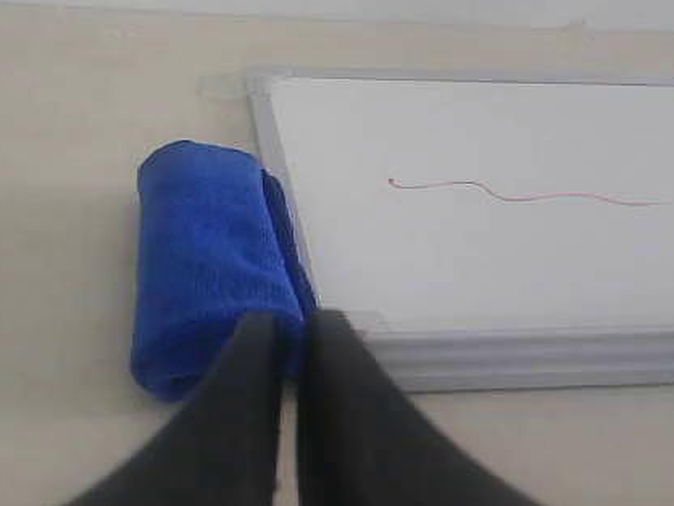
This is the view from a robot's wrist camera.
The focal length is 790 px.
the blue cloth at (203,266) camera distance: 34 centimetres
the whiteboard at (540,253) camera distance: 44 centimetres
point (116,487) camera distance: 7 centimetres
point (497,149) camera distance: 53 centimetres
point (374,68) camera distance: 61 centimetres
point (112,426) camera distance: 32 centimetres
